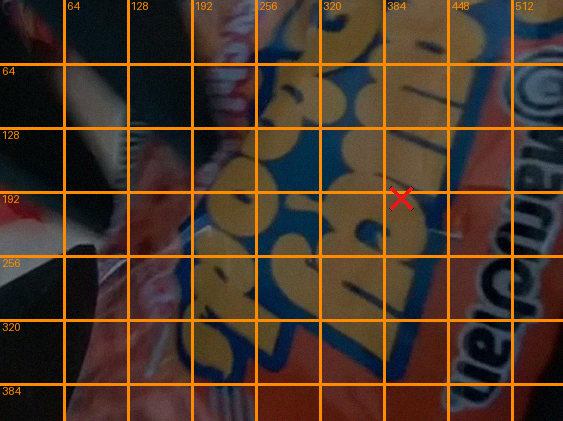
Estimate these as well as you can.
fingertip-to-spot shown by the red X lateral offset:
1.6 cm to the right
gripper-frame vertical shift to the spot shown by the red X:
2.9 cm up
